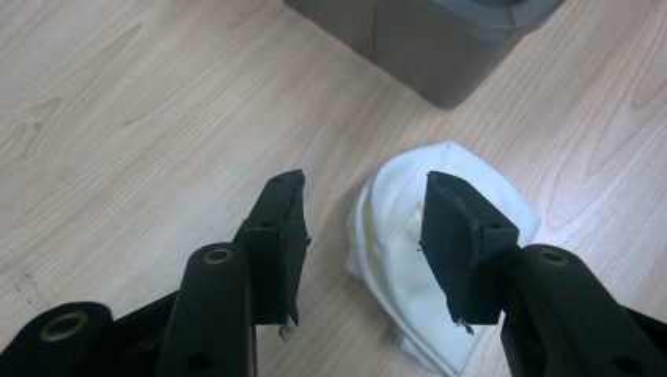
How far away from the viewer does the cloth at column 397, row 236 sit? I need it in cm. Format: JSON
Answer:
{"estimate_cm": 15.5}
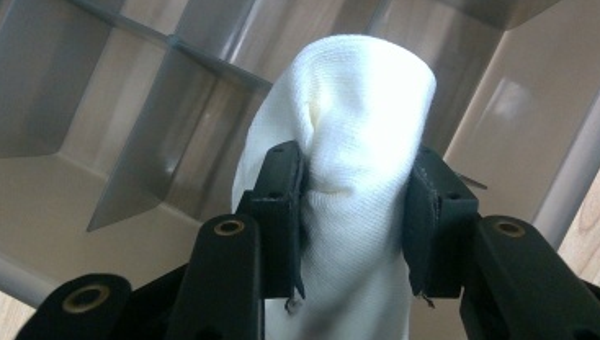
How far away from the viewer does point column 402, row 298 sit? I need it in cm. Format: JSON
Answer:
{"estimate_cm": 10.3}
